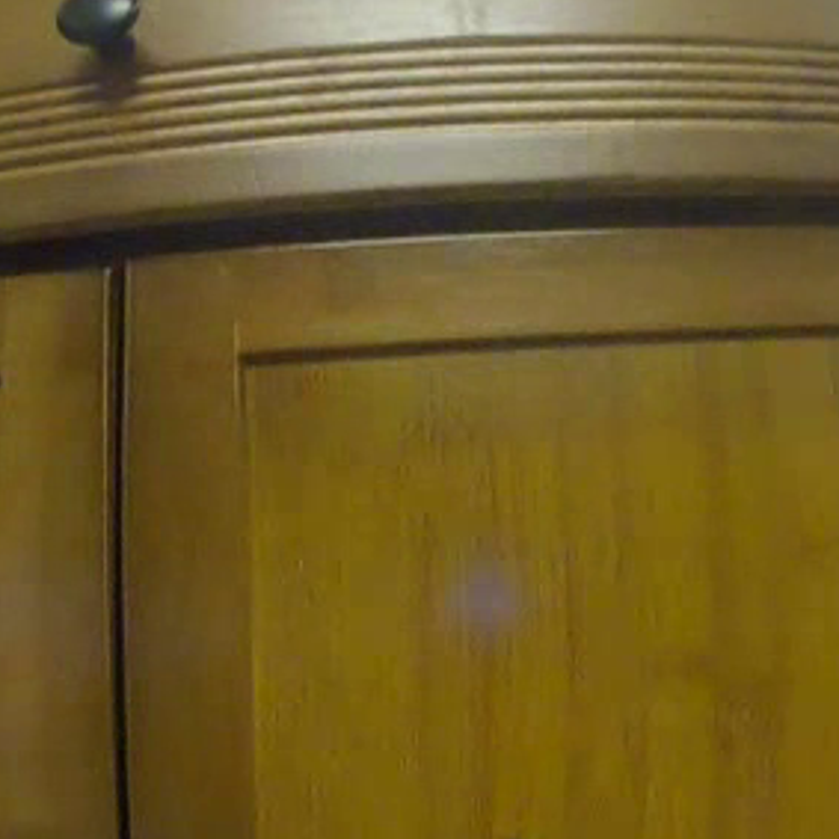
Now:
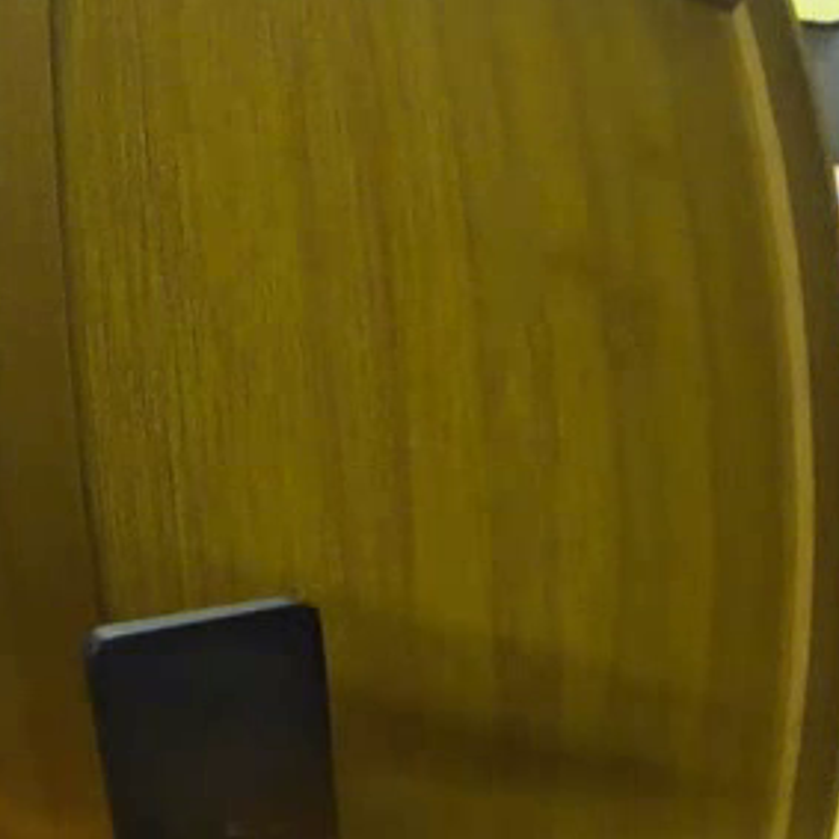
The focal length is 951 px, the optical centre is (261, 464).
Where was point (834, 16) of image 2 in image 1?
hidden
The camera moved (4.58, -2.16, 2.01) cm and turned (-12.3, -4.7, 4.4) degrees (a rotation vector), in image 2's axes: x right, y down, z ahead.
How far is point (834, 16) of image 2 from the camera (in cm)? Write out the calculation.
Match in image 1: hidden, so can't triangulate
Estimated depth ~ 85.9 cm
